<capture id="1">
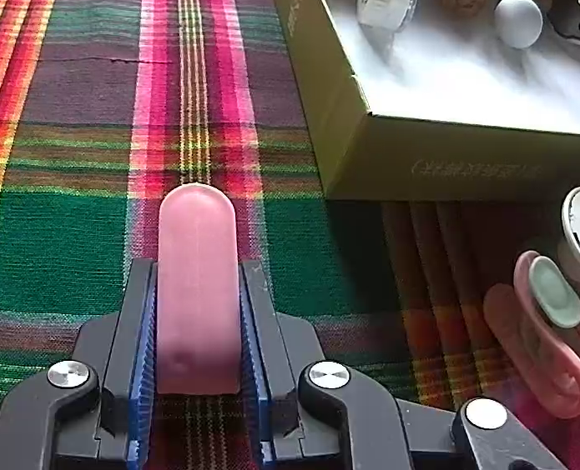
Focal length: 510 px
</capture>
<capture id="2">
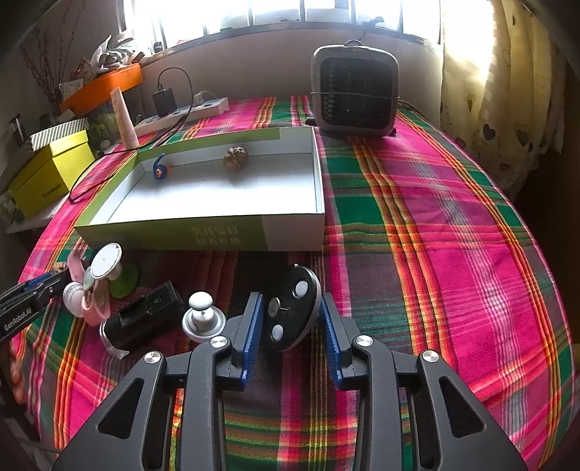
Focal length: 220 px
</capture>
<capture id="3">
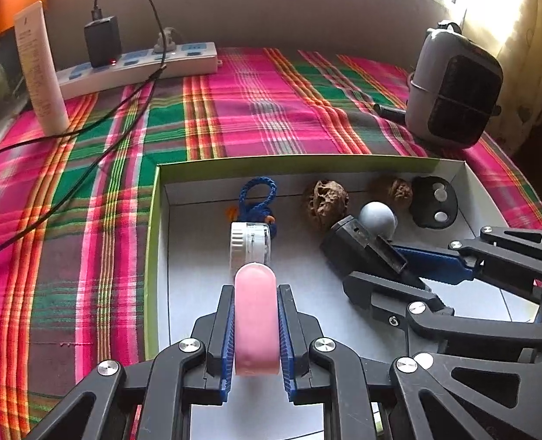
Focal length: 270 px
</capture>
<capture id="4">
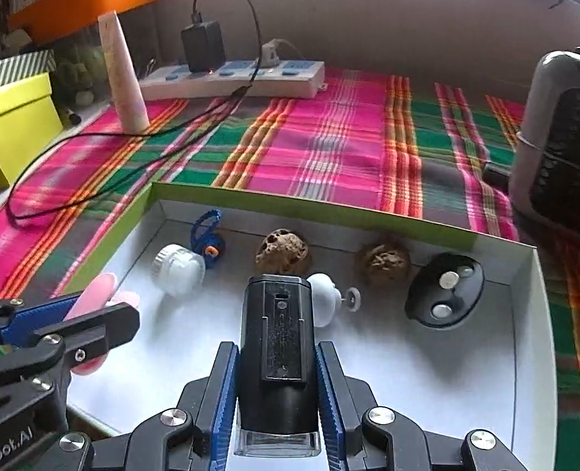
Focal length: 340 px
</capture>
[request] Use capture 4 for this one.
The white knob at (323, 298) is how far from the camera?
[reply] approximately 15.5 cm
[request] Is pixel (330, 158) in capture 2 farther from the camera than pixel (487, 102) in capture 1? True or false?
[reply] true
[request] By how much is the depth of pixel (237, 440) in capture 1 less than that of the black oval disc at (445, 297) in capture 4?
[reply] 4.1 cm
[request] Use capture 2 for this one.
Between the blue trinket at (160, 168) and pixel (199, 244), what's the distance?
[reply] approximately 15.0 cm
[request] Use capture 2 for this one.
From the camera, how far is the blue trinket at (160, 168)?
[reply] approximately 23.0 cm
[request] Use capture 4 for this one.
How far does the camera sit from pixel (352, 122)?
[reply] approximately 32.2 cm
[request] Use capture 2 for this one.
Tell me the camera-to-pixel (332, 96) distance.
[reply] approximately 24.2 cm
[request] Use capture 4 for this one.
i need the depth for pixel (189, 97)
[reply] approximately 40.7 cm
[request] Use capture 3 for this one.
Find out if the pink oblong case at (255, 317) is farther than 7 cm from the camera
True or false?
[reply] true
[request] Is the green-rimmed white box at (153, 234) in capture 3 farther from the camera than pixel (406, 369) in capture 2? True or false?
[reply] true
